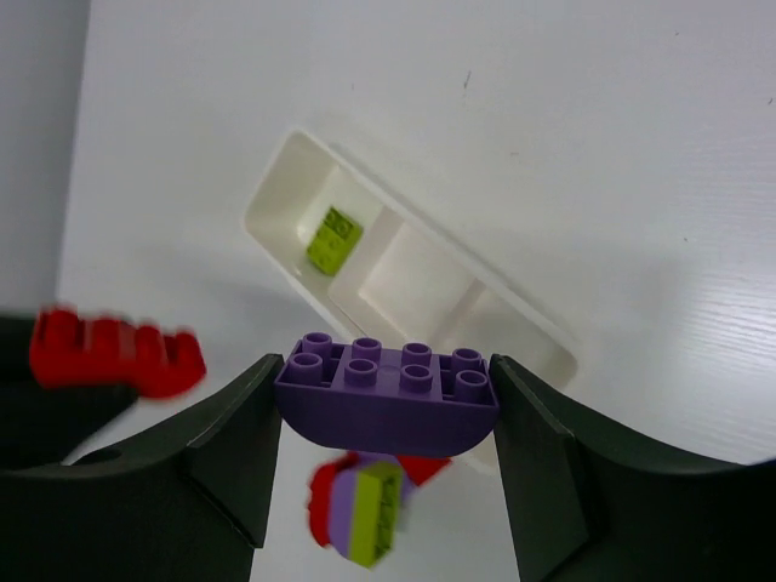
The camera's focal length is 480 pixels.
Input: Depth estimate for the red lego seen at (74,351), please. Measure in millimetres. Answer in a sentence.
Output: Seen from the camera, the red lego seen at (74,351) lies at a depth of 176mm.
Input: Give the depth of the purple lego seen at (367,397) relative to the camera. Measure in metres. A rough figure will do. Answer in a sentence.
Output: The depth of the purple lego seen at (367,397) is 0.13m.
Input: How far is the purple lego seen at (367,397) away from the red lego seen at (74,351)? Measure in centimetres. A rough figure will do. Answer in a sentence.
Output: The estimated distance from the red lego seen at (74,351) to the purple lego seen at (367,397) is 12cm.
